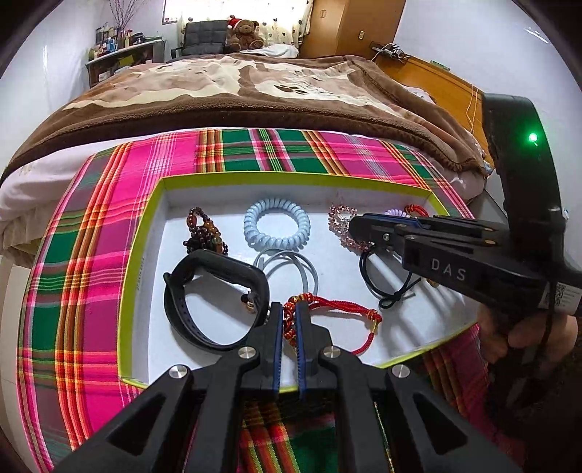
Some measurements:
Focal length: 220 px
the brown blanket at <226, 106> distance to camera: 34.9 centimeters
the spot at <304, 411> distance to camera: 10.6 centimeters
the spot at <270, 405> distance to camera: 10.5 centimeters
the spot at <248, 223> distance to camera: 16.8 centimeters
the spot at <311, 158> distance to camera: 25.3 centimeters
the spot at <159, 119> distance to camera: 31.7 centimeters
